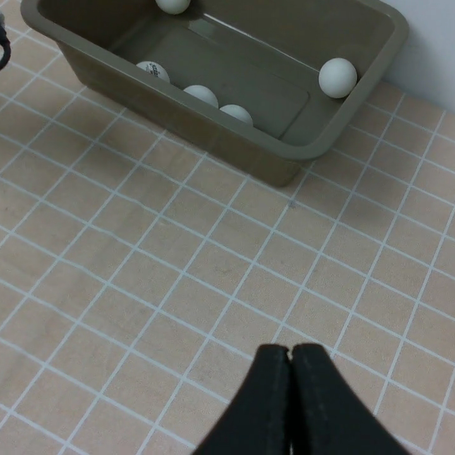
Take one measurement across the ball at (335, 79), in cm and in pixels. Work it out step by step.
Real size ≈ 3.9 cm
Edges: (325, 94), (349, 62)
Apparent size = sqrt((349 - 325)^2 + (94 - 62)^2) = 40 px
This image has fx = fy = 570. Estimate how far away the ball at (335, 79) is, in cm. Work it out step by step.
Depth = focal length * real size / apparent size = 570 * 3.9 / 40 = 55.6 cm
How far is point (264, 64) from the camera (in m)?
0.624
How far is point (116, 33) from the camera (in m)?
0.605
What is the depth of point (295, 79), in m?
0.618
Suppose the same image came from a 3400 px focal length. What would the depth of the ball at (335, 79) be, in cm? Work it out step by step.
Depth = focal length * real size / apparent size = 3400 * 3.9 / 40 = 331.5 cm
